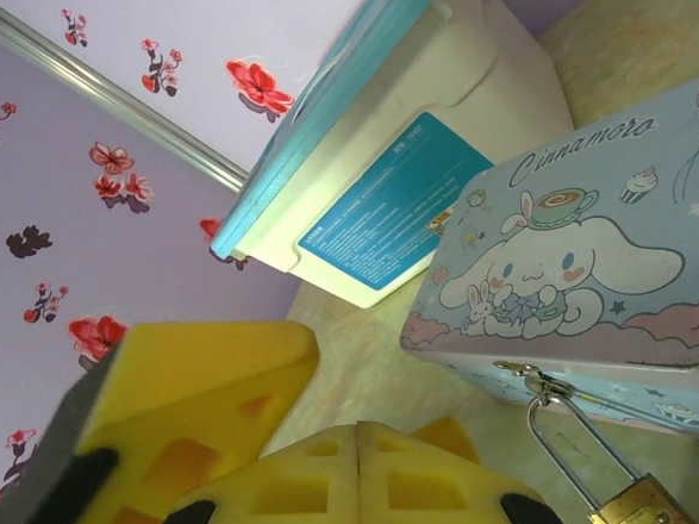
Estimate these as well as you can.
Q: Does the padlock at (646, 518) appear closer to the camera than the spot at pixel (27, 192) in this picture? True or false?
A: true
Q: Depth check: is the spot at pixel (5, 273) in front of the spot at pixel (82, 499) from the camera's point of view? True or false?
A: false
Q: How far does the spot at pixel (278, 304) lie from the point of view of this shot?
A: 87.8 centimeters
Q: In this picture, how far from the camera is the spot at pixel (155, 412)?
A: 7.1 centimeters
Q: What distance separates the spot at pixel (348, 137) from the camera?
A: 34.9 centimeters
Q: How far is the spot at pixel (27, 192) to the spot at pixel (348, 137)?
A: 62.1 centimeters
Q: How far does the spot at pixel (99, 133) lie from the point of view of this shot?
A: 81.0 centimeters
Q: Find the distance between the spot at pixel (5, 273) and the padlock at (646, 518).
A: 78.5 centimeters
